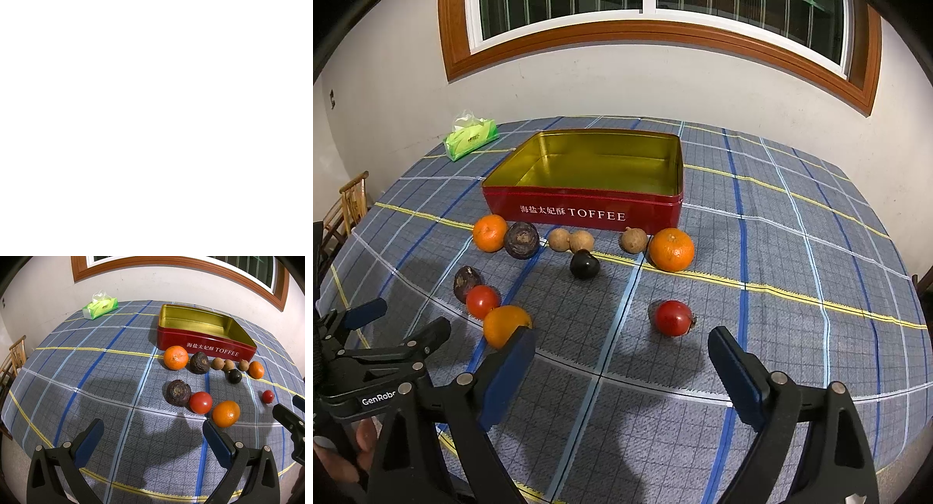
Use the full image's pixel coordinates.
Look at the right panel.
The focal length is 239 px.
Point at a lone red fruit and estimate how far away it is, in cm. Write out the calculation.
Location: (673, 318)
Edges: (660, 332), (686, 305)
Apparent size = √((686 − 660)² + (332 − 305)²) = 37 px
Actual size ≈ 2.8 cm
Depth = focal length × actual size / apparent size = 239 × 2.8 / 37 = 18.1 cm
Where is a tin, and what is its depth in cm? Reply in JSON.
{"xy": [584, 202], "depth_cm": 22.9}
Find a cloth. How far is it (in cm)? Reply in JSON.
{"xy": [797, 252], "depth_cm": 23.4}
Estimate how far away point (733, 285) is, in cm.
20.9
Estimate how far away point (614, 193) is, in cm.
21.6
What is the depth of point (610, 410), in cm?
14.5
